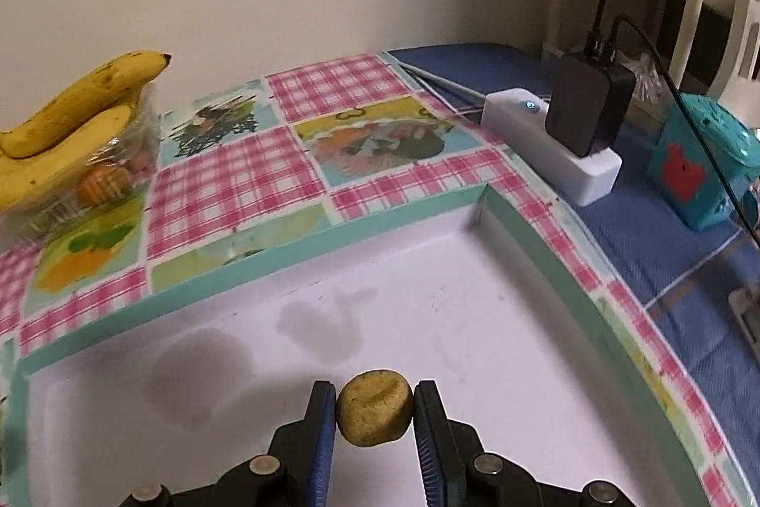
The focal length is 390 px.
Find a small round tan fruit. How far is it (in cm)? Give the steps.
Pixel: (375, 409)
Endpoints: (375, 370), (375, 446)
Apparent size = 446 - 370 = 76 px
Physical size: about 2.4 cm
Distance from the camera = focal length * physical size / apparent size = 390 * 2.4 / 76 = 12.3 cm
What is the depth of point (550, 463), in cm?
13.8
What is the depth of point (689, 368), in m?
0.156
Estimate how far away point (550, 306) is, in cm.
17.3
